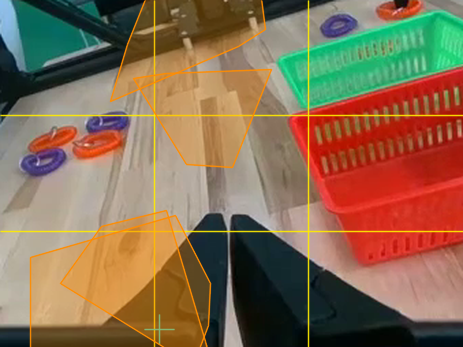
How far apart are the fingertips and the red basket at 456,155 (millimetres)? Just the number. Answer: 282
